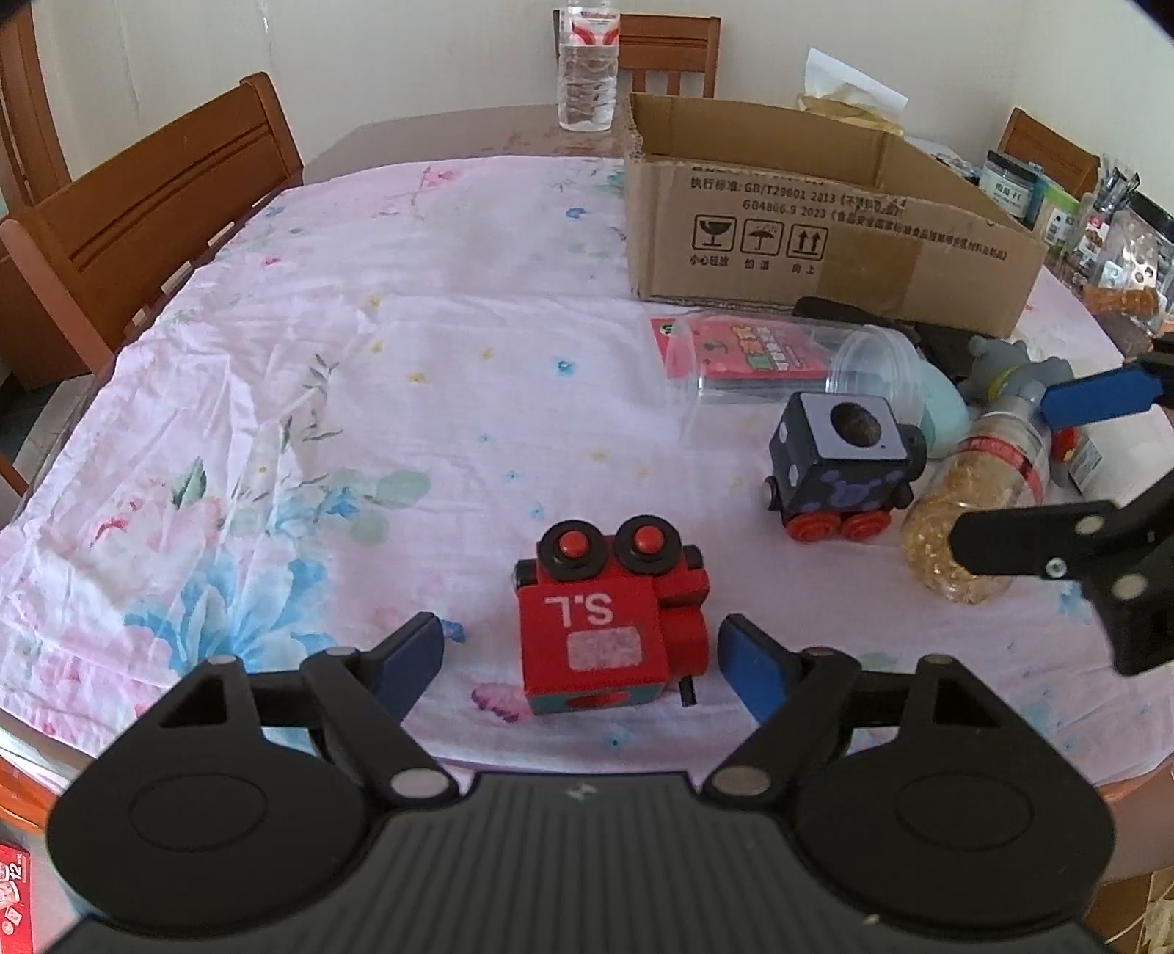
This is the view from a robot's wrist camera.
Prompt: Does the width of the red toy at (609,610) exceed 6.9 cm? (Y/N)
Response: N

Prompt: The red toy at (609,610) or the cardboard box at (752,203): which one is nearer the camera?
Response: The red toy

Prompt: Compute the norm of the vector from the cardboard box at (752,203) to the red toy at (609,610).
Response: About 19.7 cm

